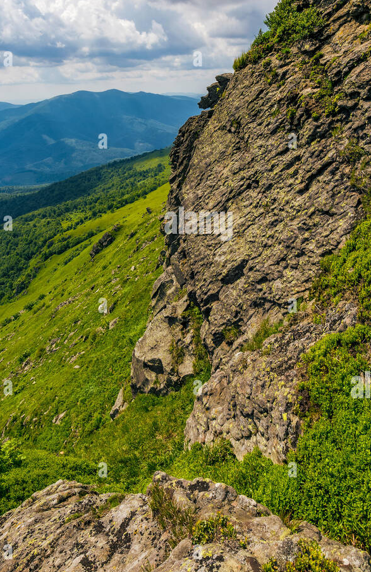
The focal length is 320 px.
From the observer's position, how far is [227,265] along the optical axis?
22.0 m

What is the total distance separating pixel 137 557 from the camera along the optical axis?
1089 centimetres

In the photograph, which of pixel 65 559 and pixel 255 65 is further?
pixel 255 65

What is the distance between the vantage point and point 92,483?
18.4 metres

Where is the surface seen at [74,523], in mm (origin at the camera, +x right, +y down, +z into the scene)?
(-4079, 8681, 13147)

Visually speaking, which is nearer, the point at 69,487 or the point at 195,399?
the point at 69,487

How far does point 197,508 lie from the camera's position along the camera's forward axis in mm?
11258

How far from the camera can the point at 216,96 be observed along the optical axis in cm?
3047

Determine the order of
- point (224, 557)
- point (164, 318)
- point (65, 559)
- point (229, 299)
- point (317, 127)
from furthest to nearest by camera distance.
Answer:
point (164, 318) → point (229, 299) → point (317, 127) → point (65, 559) → point (224, 557)

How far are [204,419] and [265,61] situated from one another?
24.7m

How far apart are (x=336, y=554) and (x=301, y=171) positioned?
1669 centimetres

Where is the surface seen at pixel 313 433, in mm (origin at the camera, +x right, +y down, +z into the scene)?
(4367, 4890, 11323)

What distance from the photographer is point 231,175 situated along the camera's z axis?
78.7 feet

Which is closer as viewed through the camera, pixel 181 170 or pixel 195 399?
pixel 195 399

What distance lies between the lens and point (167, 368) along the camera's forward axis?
25693mm

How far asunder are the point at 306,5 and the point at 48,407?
42.8 metres

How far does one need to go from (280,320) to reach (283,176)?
8.98 m

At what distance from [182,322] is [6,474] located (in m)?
14.6

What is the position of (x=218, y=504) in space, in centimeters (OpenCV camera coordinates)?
(110, 699, 1123)

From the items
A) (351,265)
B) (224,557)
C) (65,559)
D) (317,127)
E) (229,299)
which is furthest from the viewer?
(229,299)

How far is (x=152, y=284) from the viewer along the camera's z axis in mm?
43722

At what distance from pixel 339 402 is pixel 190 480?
22.2 feet

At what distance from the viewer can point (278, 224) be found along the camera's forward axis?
18741mm
